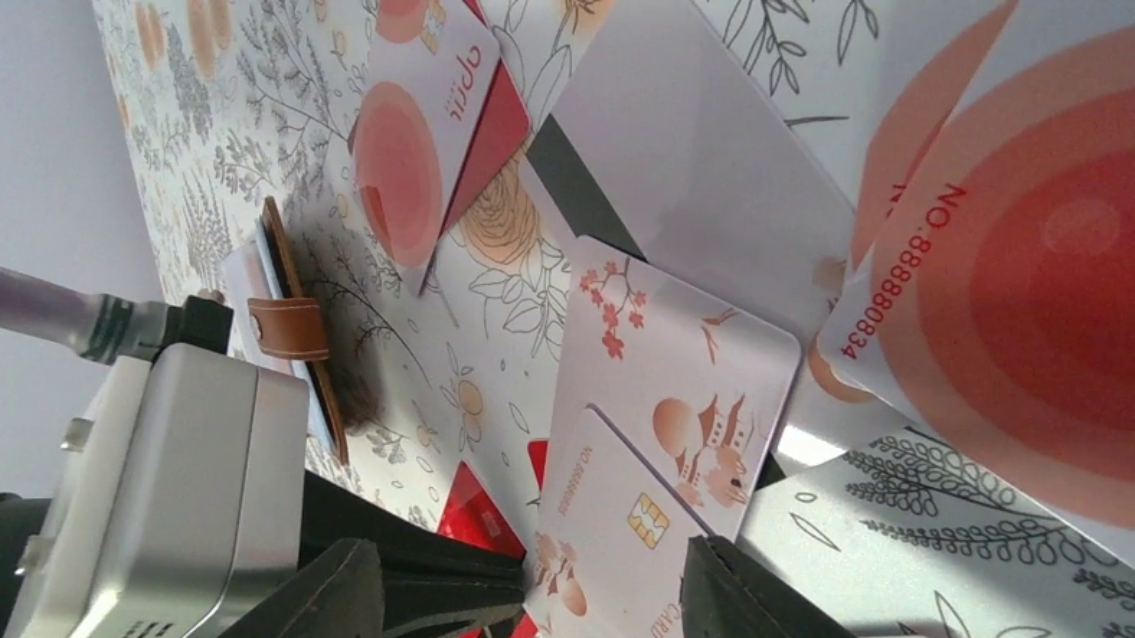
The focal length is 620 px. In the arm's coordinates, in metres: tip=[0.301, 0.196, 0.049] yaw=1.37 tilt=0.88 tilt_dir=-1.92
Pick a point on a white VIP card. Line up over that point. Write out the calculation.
White VIP card: pixel (674, 360)
Where the gripper would land: (706, 480)
Offset right in the picture: about -0.009 m
Offset up in the picture: about 0.023 m
Picture right, in the arm's axes = (cos(yaw), sin(yaw)) = (cos(1.37), sin(1.37)) = (0.199, 0.980)
Picture up, in the arm's axes = (-sin(yaw), cos(yaw)) = (-0.980, 0.199)
Move = offset right * picture right + offset up * picture up = -0.009 * (0.199, 0.980) + 0.023 * (-0.980, 0.199) = (-0.024, -0.004) m
Target = tip + move = (0.301, 0.196) + (-0.024, -0.004) = (0.277, 0.192) m
Length of the move = sqrt((-0.024)^2 + (-0.004)^2) = 0.024 m
Lined up to begin with (within 0.02 m)? 0.024 >= 0.02, so no
